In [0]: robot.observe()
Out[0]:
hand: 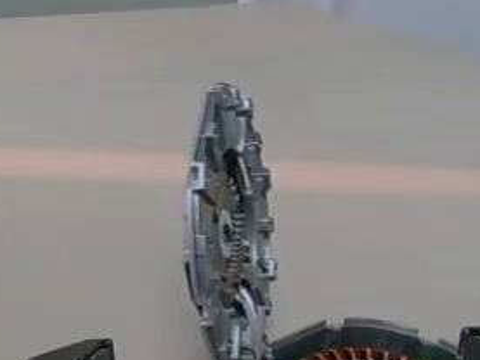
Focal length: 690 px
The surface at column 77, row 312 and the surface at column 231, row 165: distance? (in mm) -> 85 mm.
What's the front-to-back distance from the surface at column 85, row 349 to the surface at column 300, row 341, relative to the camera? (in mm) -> 97 mm.
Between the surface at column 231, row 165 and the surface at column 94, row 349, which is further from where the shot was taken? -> The surface at column 231, row 165.
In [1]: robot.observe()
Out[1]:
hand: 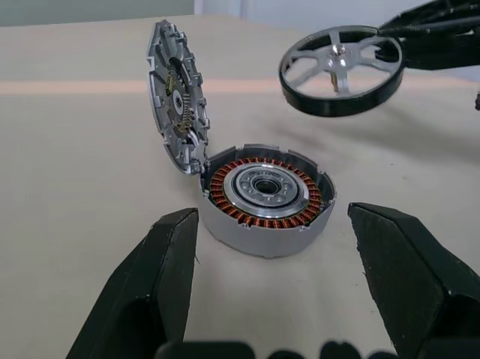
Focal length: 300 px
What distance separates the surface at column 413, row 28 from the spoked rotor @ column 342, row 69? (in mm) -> 47 mm.
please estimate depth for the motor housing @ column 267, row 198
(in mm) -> 157 mm.
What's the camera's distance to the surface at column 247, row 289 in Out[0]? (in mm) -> 176 mm.
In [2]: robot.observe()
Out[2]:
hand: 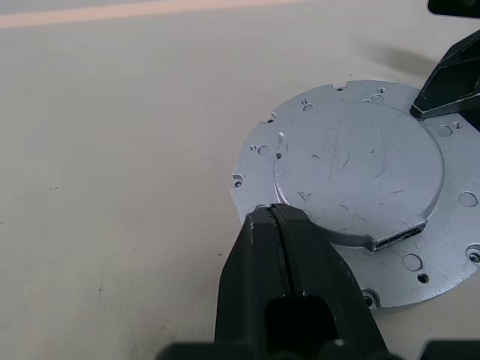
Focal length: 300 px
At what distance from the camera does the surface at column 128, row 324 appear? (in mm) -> 111 mm.
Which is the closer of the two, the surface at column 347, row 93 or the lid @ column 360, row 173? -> The lid @ column 360, row 173.
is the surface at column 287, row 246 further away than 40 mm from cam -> Yes.
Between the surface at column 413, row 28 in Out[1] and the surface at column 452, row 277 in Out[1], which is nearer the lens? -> The surface at column 452, row 277 in Out[1].
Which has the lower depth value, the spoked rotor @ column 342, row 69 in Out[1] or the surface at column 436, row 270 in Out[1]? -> The surface at column 436, row 270 in Out[1].
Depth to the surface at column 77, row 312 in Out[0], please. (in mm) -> 223 mm.
